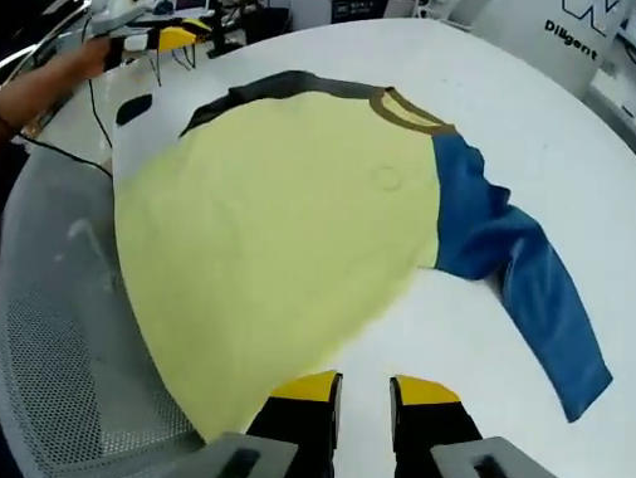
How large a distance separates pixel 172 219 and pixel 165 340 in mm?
132

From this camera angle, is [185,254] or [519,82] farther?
[519,82]

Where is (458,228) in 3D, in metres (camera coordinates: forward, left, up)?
(0.228, -0.132, 0.011)

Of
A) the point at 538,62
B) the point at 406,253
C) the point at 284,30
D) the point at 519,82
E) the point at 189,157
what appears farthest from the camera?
the point at 284,30

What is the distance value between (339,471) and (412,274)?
176mm

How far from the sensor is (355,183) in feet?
0.89

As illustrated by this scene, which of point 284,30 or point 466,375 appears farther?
point 284,30

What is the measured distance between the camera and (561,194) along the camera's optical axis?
25.6 cm

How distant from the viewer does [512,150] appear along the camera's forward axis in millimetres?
300

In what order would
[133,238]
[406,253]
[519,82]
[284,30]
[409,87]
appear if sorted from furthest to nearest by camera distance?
[284,30]
[519,82]
[409,87]
[133,238]
[406,253]

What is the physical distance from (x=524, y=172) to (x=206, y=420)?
0.46 meters

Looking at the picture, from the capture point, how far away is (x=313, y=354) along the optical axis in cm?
19.0

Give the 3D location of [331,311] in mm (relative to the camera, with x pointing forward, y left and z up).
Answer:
(207, -10, -58)

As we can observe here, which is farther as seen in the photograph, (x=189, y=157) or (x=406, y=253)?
(x=189, y=157)

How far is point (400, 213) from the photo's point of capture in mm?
245

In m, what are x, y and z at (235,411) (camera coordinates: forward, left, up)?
(0.168, 0.069, -0.132)

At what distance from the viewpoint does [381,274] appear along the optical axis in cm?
21.8

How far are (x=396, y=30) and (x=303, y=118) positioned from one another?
1.937 feet

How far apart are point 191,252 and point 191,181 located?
0.10m

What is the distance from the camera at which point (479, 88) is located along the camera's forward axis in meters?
0.40

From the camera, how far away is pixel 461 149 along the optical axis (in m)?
0.28

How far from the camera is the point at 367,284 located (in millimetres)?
215

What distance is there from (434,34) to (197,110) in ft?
2.44
